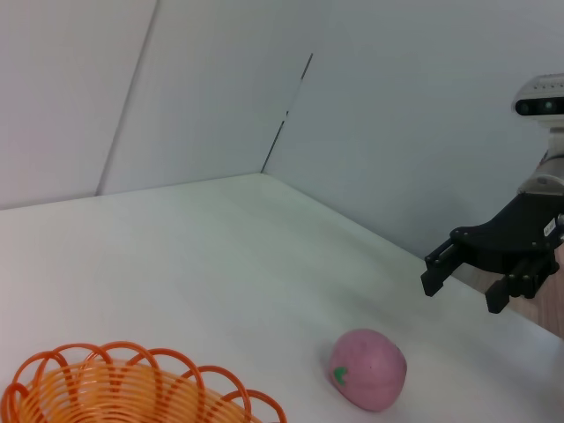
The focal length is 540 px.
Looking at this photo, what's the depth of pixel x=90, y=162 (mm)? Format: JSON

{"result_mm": 549}

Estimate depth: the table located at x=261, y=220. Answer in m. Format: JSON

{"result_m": 0.715}

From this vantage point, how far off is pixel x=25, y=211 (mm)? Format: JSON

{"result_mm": 498}

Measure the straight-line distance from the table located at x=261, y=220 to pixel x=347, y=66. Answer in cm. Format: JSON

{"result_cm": 29.9}

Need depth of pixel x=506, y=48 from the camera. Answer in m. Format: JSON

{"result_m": 0.734}

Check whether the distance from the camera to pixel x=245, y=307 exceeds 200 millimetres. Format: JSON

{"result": true}

